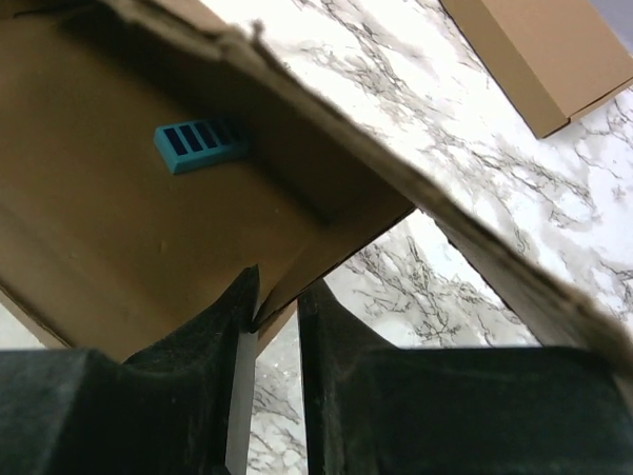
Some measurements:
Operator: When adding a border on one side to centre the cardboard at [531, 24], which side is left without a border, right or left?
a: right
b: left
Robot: b
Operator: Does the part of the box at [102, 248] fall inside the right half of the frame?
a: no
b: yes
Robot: a
